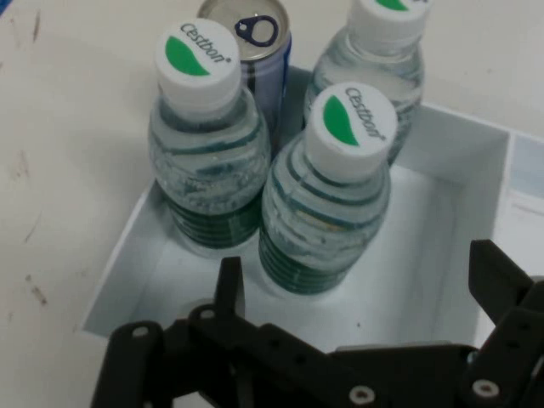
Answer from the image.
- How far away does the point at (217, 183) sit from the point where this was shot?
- Maybe 24.1 cm.
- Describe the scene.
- Three clear water bottles with white and green caps and a drink can are grouped at one end of a shallow white tray. The tray sits on a pale, scuffed surface. Black gripper jaws reach in from the bottom of the view.
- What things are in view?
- Three water bottles, a drink can, a white tray and a black gripper.
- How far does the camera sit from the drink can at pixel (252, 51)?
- The depth is 25.4 cm.
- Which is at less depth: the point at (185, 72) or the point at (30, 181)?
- The point at (185, 72) is closer.
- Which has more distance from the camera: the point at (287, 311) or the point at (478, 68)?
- The point at (478, 68) sits farther back.
